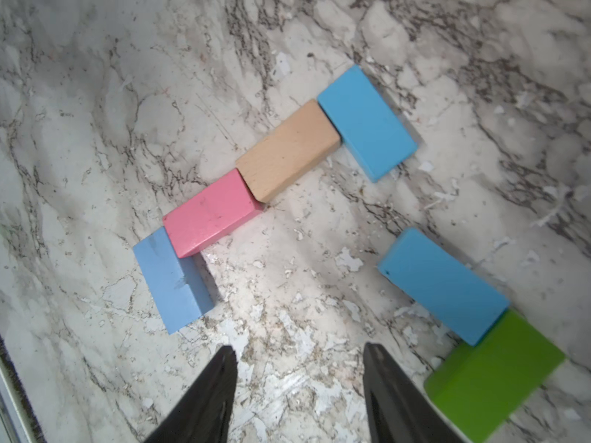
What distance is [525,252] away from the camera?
0.135m

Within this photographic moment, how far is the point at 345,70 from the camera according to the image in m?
0.157

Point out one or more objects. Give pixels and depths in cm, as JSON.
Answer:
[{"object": "loose blue block", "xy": [440, 285], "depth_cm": 13.0}]

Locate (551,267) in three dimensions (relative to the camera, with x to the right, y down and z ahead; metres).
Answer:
(0.137, 0.023, 0.133)

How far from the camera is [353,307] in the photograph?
152 millimetres

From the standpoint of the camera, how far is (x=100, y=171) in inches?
7.56

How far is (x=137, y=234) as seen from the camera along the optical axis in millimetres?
184

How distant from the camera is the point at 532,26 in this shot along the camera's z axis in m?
0.137

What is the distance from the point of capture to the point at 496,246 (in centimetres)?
13.8

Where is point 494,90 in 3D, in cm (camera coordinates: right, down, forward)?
(11.2, -6.9, 14.0)

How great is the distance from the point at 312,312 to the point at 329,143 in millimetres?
97

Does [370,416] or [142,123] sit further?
[142,123]

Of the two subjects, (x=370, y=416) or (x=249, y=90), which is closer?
(x=370, y=416)

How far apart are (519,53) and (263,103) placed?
0.150 meters

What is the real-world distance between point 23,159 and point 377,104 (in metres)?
0.285

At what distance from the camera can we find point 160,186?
0.594 ft

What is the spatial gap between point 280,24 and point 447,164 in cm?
13.7
